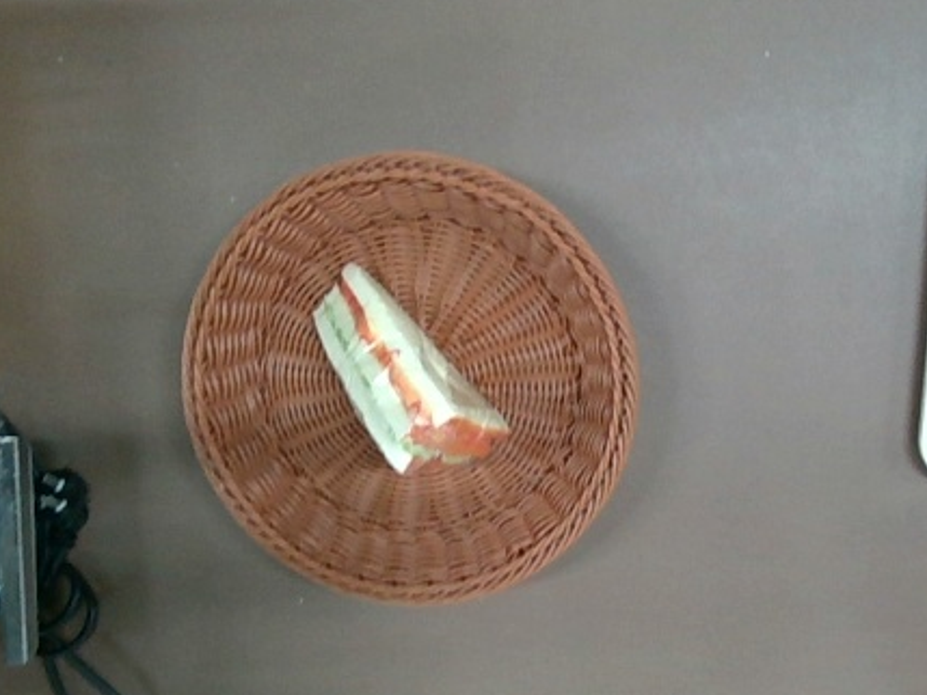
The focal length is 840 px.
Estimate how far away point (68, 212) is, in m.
0.567
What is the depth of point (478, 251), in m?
0.566
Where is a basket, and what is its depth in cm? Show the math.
Position in the image: (506, 288)
Edge pixels: (184, 378), (636, 378)
Apparent span = 636 − 184 = 452 px
Actual span ≈ 29.0 cm
Depth = focal length × actual span ÷ apparent span = 840 × 29.0 ÷ 452 = 53.9 cm
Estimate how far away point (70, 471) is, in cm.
59.6
